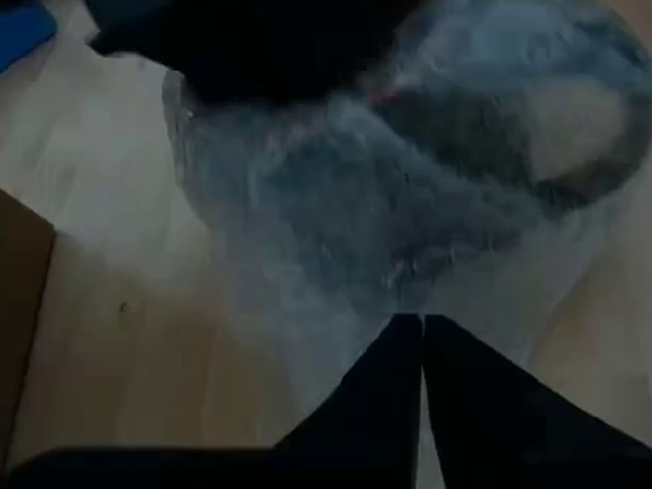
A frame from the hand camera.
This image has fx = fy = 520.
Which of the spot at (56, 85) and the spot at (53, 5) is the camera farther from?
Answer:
The spot at (53, 5).
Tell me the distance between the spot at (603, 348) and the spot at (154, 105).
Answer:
30.9cm.
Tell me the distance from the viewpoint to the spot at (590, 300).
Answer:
18.3cm.
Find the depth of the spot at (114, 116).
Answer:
36.9cm.
